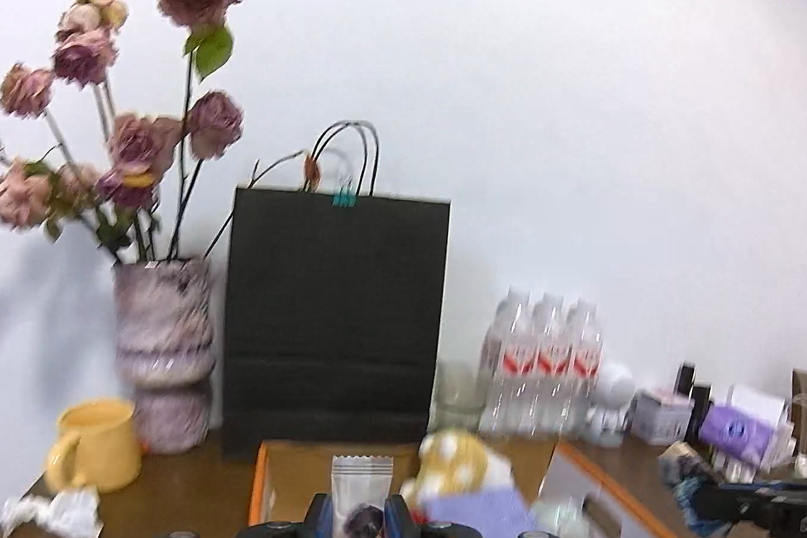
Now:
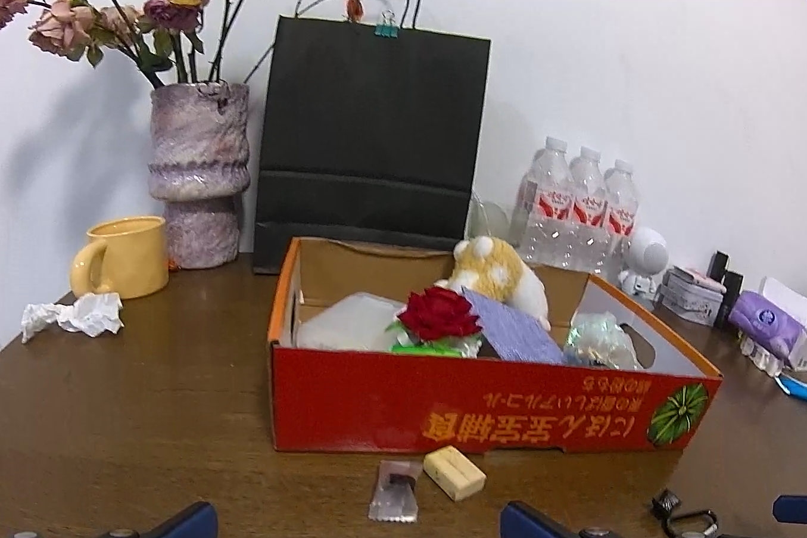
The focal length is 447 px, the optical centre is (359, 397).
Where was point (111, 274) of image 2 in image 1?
[84, 466]
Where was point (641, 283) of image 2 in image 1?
[609, 419]
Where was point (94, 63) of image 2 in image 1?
[53, 238]
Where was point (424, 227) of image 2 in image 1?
[390, 407]
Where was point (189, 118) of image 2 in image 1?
[150, 303]
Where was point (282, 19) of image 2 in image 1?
[239, 191]
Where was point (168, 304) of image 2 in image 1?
[143, 501]
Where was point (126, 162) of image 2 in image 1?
[93, 327]
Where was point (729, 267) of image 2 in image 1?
[695, 378]
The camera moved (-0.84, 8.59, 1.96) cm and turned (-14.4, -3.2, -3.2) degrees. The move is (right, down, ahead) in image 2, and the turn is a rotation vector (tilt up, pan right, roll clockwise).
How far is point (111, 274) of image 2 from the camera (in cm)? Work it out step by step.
Same point in image 1: (84, 466)
Lens distortion: too large to triangulate
Depth by eye: about 42.0 cm
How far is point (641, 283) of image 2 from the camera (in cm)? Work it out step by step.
Same point in image 1: (609, 419)
Lens distortion: too large to triangulate
Depth by eye: about 62.1 cm
